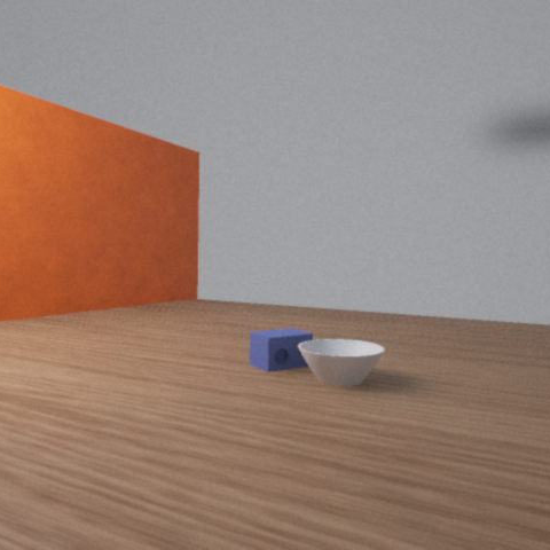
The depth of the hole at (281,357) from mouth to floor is 1.0 centimeters.
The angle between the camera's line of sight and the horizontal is 2°.
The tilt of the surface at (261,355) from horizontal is 90°.
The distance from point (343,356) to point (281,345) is 11.1 centimeters.
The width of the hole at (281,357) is 2.1 centimeters.
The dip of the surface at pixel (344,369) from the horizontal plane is 57°.
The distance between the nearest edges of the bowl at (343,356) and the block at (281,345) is 2.2 centimeters.
